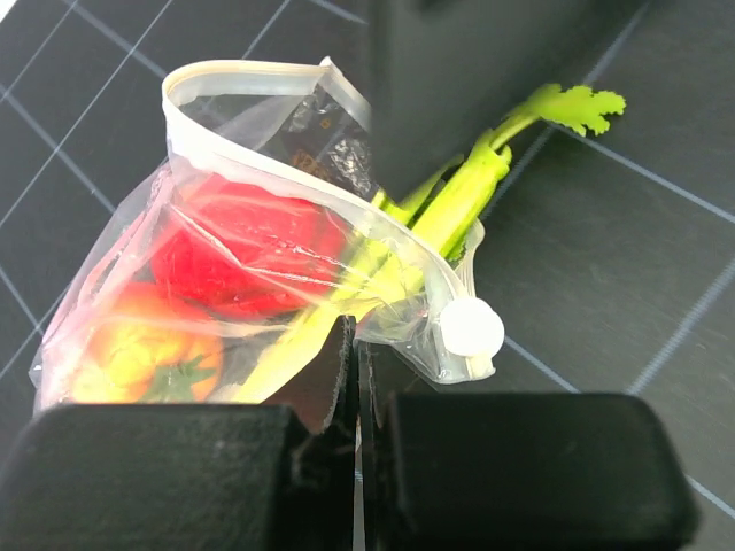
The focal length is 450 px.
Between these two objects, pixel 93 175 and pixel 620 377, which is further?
pixel 93 175

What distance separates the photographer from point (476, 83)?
0.255ft

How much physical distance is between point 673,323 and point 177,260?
22.6 cm

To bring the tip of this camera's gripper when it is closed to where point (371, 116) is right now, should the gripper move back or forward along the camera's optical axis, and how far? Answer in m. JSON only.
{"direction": "back", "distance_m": 0.059}

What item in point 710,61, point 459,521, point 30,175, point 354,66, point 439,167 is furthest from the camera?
point 30,175

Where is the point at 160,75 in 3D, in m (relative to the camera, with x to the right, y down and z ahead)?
(-0.164, -0.159, 0.351)

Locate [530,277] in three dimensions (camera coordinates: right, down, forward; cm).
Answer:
(8.2, 0.0, 22.8)

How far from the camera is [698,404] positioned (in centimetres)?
19.3

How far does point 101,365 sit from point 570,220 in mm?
229

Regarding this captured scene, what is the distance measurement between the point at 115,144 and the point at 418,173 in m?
0.342

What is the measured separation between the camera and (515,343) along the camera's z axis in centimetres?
22.3

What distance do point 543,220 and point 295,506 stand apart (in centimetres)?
21.5

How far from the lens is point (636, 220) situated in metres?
0.217

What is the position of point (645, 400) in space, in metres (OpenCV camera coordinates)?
(0.124, 0.055, 0.200)

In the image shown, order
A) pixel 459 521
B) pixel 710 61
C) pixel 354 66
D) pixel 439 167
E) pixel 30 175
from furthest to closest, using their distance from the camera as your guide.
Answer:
pixel 30 175 > pixel 354 66 > pixel 710 61 > pixel 439 167 > pixel 459 521

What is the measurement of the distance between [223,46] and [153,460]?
36.7 cm

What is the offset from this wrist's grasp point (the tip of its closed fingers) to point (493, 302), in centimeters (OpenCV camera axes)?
(6.7, -0.6, 8.2)

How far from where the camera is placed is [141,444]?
3.3 cm

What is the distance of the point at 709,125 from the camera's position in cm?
21.6

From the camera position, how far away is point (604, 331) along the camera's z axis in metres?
0.211

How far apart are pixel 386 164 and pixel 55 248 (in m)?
0.352

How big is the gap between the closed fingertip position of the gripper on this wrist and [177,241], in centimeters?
10.2

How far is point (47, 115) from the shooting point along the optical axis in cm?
38.5

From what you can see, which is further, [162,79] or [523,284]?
[162,79]

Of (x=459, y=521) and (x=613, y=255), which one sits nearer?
(x=459, y=521)

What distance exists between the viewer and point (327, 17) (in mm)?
308

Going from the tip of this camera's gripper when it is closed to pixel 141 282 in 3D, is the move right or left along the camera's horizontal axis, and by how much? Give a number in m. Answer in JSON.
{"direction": "left", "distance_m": 0.097}
